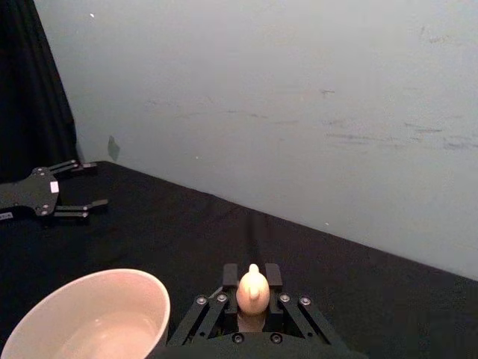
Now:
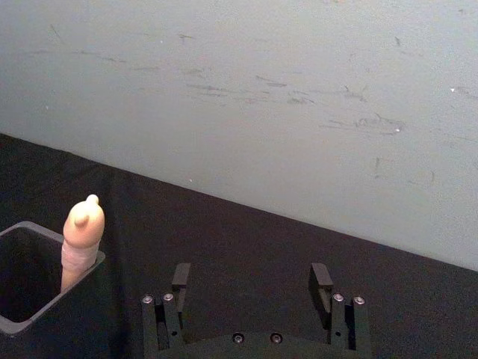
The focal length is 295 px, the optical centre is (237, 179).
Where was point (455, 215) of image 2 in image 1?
out of view
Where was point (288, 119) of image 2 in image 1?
[444, 165]
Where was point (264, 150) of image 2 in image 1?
[413, 197]
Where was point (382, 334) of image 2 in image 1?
out of view
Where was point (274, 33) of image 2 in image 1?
[427, 80]
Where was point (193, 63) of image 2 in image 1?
[334, 115]
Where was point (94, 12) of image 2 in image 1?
[241, 78]
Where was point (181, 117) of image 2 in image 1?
[320, 164]
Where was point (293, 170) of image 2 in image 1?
[451, 219]
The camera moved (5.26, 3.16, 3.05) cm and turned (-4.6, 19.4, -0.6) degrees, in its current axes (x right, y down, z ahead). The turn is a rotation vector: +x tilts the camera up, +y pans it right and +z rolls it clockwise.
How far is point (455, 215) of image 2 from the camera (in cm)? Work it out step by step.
Same point in image 1: out of view, so can't triangulate
Estimated depth ≈ 35.1 cm
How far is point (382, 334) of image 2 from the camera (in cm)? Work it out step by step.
Same point in image 1: out of view, so can't triangulate
Estimated depth ≈ 27.5 cm
